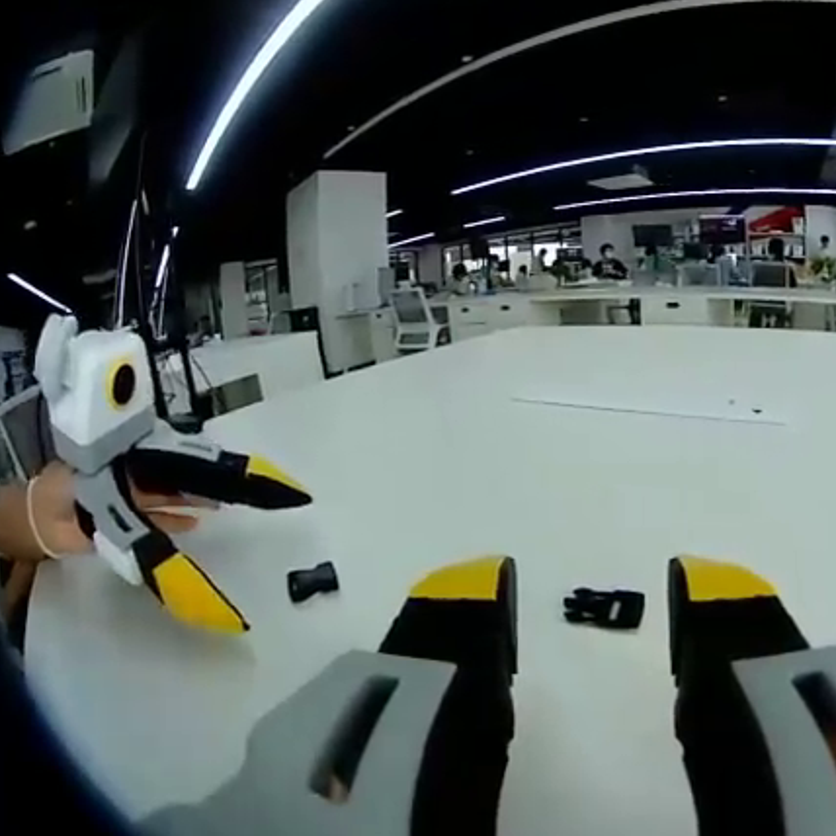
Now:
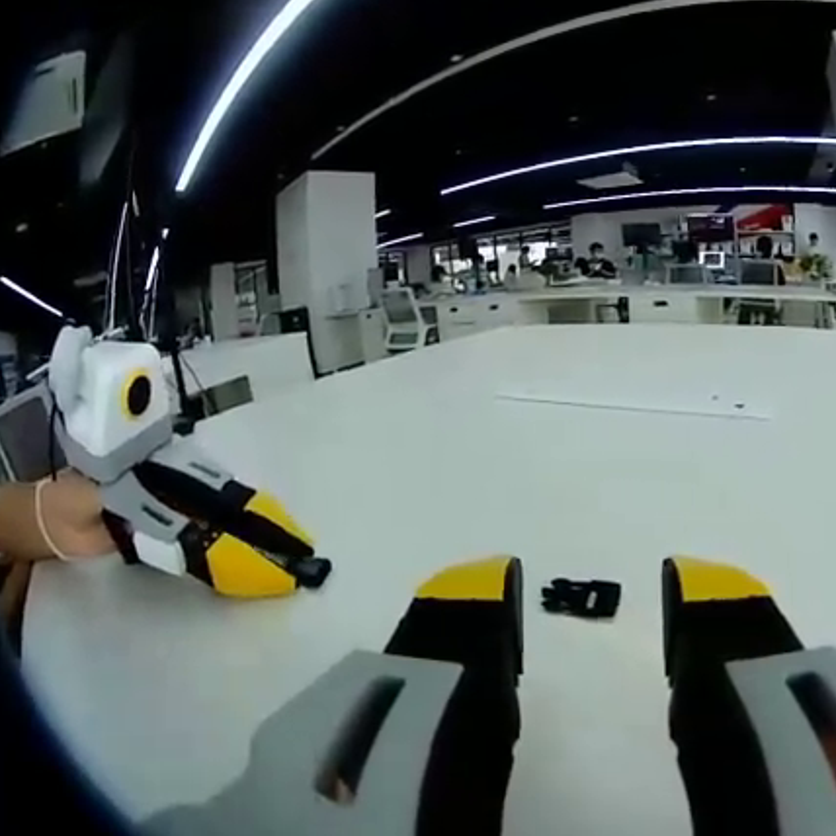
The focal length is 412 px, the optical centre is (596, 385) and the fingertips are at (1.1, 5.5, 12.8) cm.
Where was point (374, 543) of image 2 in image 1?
[384, 549]
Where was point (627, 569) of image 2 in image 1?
[640, 574]
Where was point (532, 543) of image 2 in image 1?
[537, 549]
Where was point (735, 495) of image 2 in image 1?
[751, 501]
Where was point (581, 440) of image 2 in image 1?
[595, 444]
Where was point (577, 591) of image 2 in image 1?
[599, 601]
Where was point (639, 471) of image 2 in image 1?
[655, 477]
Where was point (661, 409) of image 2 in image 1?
[676, 413]
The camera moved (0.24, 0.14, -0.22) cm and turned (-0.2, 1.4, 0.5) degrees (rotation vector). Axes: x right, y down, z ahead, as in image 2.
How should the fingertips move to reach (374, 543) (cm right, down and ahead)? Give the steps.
Match in image 1: (384, 549)
Lens distortion: too large to triangulate
Estimated depth ≈ 19.2 cm
Right of the camera ≈ -12.3 cm
Down from the camera ≈ 8.8 cm
Offset = (right, down, depth) - fingertips = (-12.3, 8.8, 19.2) - (1.1, 5.5, 12.8) = (-13.4, 3.3, 6.4) cm
Would the fingertips close on that exact spot? no
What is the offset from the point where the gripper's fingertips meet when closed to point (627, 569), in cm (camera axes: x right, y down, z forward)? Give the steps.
Match in image 1: (640, 574)
Lens distortion: small
With the camera's turn undone = (640, 574) rotated by (0.2, -1.4, -0.5) degrees = (631, 571)
Disparity in x = 631 - 627 = 4 px, too small to triangulate
Estimated depth ≈ 17.2 cm
Right of the camera ≈ 1.4 cm
Down from the camera ≈ 8.3 cm
Offset = (right, down, depth) - fingertips = (1.4, 8.3, 17.2) - (1.1, 5.5, 12.8) = (0.3, 2.8, 4.4) cm
Would the fingertips close on that exact spot? no
